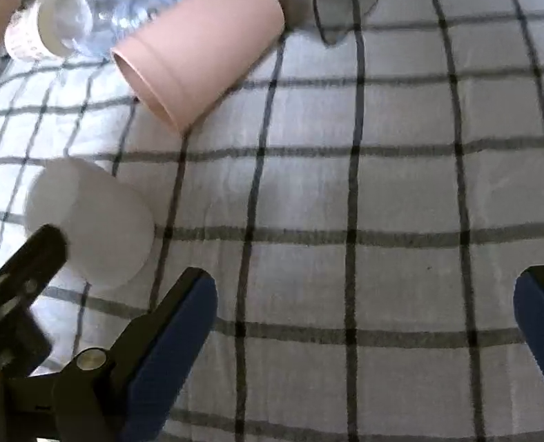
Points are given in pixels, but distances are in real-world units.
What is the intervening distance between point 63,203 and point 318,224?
138mm

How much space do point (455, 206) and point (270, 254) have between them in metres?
0.101

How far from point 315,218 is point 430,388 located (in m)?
0.107

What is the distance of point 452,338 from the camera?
18.2cm

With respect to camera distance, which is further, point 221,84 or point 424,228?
point 221,84

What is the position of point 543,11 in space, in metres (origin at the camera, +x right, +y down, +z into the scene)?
(0.189, -0.147, 0.228)

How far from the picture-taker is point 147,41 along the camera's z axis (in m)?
0.229

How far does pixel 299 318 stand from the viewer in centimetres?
21.1

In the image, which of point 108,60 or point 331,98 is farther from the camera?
point 108,60

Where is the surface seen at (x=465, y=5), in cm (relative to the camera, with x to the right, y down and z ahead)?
(13.5, -15.3, 25.2)

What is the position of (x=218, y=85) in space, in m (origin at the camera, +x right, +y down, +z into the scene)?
(-0.036, -0.084, 0.257)

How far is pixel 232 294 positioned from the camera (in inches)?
8.96

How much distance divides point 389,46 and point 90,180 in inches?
8.05

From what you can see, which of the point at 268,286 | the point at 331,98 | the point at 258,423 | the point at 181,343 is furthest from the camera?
the point at 331,98

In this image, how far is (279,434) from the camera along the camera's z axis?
19.2cm

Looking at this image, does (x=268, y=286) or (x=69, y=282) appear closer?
(x=268, y=286)

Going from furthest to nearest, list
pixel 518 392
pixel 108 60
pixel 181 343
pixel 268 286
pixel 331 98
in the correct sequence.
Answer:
1. pixel 108 60
2. pixel 331 98
3. pixel 268 286
4. pixel 518 392
5. pixel 181 343

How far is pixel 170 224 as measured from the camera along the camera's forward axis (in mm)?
257

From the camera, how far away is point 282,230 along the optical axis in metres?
0.232

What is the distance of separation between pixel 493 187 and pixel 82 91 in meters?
0.334

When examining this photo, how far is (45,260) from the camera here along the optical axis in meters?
0.157

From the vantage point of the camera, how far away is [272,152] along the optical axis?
0.253 meters
